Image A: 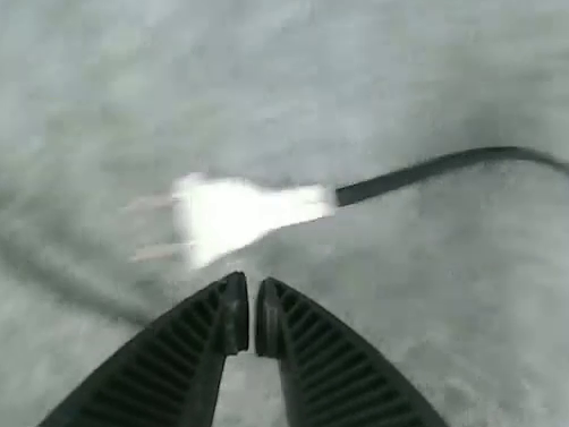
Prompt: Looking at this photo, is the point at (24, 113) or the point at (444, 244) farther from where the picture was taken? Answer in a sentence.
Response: Between the point at (24, 113) and the point at (444, 244), the more distant from the lens is the point at (444, 244).

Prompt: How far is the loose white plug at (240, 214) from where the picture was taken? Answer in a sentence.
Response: In camera coordinates, the loose white plug at (240, 214) has a depth of 151 mm.

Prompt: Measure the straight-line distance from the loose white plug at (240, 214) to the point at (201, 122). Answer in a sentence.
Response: A straight line from the loose white plug at (240, 214) to the point at (201, 122) would be 30 mm long.

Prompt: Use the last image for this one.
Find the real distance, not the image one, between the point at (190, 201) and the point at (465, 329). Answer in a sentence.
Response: As the crow flies, the point at (190, 201) to the point at (465, 329) is 111 mm.

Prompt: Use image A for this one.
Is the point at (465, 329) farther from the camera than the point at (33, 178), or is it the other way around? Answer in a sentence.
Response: From the camera's viewpoint, the farther of the point at (465, 329) and the point at (33, 178) is the point at (465, 329).

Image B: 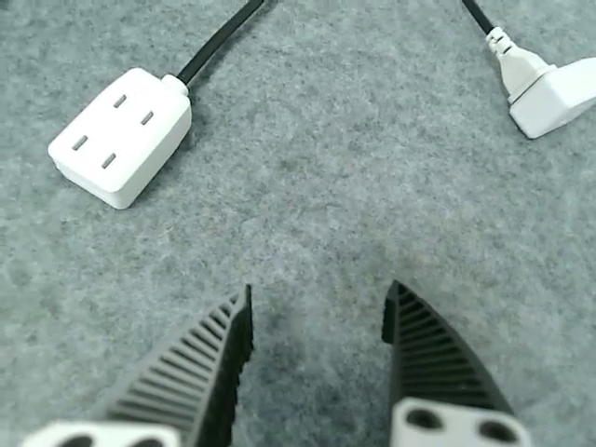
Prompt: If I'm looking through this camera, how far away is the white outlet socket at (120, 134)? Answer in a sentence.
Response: The white outlet socket at (120, 134) is at a depth of 139 mm.

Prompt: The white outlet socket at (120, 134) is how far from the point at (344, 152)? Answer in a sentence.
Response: Measured point to point, the point at (344, 152) and the white outlet socket at (120, 134) are 85 mm apart.

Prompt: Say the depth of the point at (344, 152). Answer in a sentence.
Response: Along the camera's viewing axis, the point at (344, 152) is 173 mm out.

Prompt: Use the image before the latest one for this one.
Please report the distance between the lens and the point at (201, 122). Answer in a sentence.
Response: The camera sees the point at (201, 122) at a depth of 139 mm.

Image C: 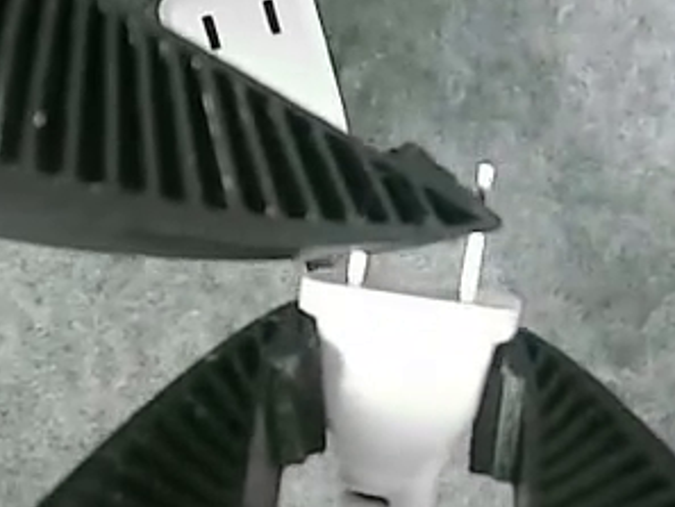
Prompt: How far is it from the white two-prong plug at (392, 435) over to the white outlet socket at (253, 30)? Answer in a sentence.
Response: distance from the white two-prong plug at (392, 435) to the white outlet socket at (253, 30) is roughly 111 mm

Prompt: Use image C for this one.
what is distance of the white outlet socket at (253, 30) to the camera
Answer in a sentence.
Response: Relative to the camera, the white outlet socket at (253, 30) sits at a depth of 212 mm.

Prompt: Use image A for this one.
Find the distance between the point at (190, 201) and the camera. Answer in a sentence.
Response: From the look of it, the point at (190, 201) is 146 mm from the camera.

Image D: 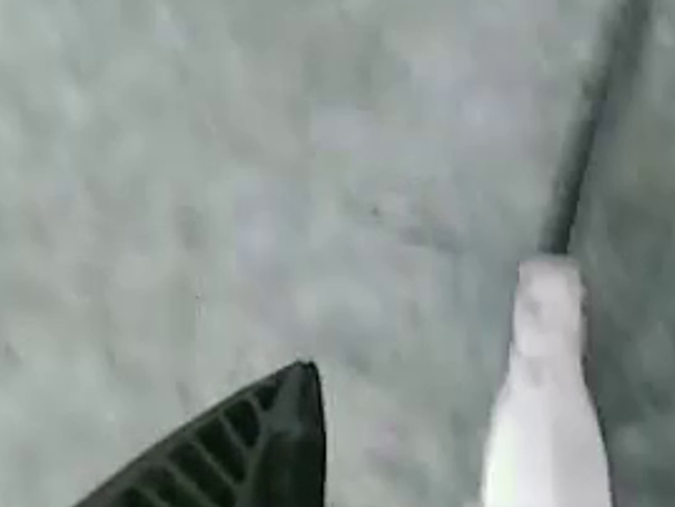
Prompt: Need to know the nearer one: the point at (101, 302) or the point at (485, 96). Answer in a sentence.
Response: Between the point at (101, 302) and the point at (485, 96), the lens is nearest to the point at (485, 96).

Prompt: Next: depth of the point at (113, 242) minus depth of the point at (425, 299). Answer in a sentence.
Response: The point at (113, 242) sits deeper in the scene than the point at (425, 299), by 35 mm.

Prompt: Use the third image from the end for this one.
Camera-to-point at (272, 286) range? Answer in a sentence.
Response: The point at (272, 286) lies at roughly 151 mm from the camera.

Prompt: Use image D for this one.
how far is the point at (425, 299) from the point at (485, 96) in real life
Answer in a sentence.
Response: The distance of the point at (485, 96) from the point at (425, 299) is about 33 mm.

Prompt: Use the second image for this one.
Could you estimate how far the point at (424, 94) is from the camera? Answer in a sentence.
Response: From where the picture was taken, the point at (424, 94) is about 190 mm away.

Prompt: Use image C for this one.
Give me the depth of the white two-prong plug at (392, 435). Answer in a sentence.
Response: The depth of the white two-prong plug at (392, 435) is 128 mm.

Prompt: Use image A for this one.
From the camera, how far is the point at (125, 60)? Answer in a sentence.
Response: The range from the camera to the point at (125, 60) is 129 mm.

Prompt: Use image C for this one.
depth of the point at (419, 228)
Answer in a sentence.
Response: Seen from the camera, the point at (419, 228) lies at a depth of 113 mm.

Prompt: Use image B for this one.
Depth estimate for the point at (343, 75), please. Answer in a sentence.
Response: From where the picture was taken, the point at (343, 75) is about 184 mm away.

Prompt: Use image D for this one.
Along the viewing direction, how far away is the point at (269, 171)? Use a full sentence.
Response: The distance between the camera and the point at (269, 171) comes out to 193 mm.

